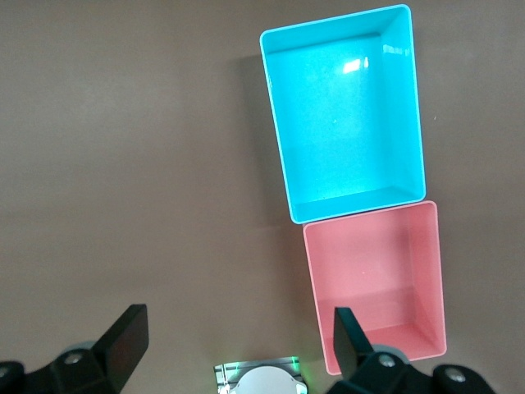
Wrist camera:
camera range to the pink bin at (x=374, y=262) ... 68.7 cm.
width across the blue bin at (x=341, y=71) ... 25.5 cm.
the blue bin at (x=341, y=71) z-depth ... 60.7 cm.
